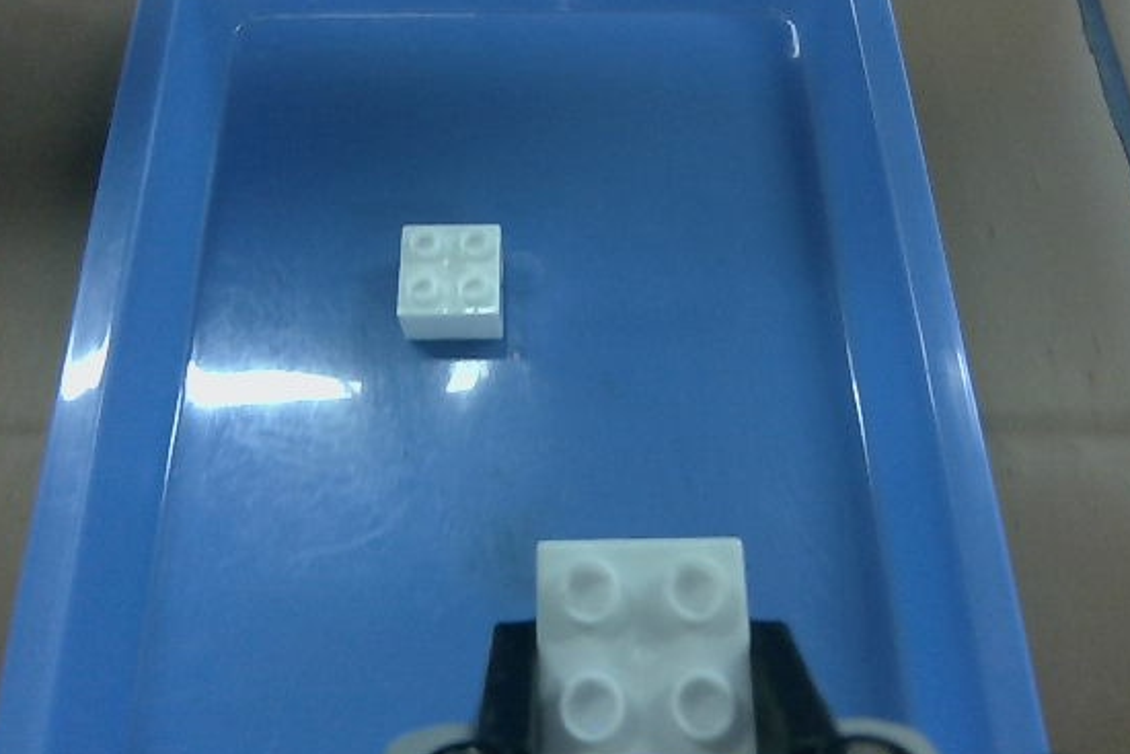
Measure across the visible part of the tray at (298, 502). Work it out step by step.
True size ≈ 25.9 cm
Edge pixels: (62, 376), (958, 333)
Size in the image = √((958 − 62)² + (376 − 333)²) = 897 px
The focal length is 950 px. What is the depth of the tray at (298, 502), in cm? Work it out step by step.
Depth = focal length × true size / size in the image = 950 × 25.9 / 897 = 27.4 cm
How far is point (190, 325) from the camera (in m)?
0.309
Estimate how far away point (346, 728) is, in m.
0.261
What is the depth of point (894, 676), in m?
0.271
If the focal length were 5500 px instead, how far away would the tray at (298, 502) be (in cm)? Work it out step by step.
Depth = focal length × true size / size in the image = 5500 × 25.9 / 897 = 158.8 cm
